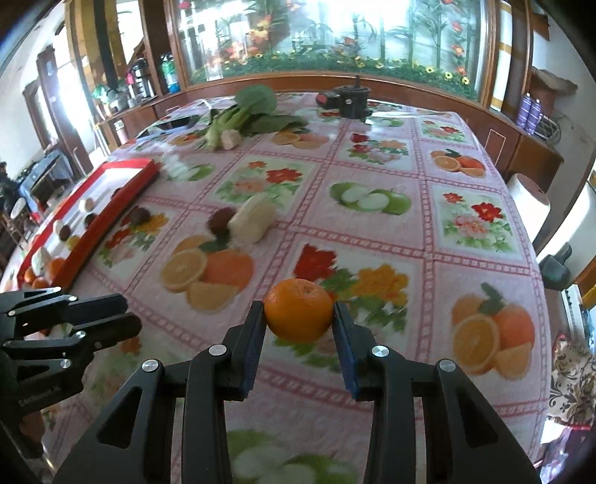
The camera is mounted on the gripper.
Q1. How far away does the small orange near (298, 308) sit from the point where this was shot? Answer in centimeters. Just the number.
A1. 10.3

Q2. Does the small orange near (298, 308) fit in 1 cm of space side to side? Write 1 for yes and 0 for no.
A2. 0

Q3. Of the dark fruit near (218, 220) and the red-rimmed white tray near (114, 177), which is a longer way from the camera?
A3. red-rimmed white tray

